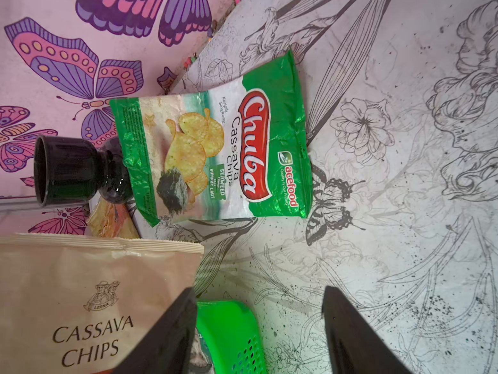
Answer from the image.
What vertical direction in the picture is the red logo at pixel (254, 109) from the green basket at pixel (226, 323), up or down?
up

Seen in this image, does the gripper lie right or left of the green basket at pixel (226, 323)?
right

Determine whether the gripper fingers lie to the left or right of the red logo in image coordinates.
right

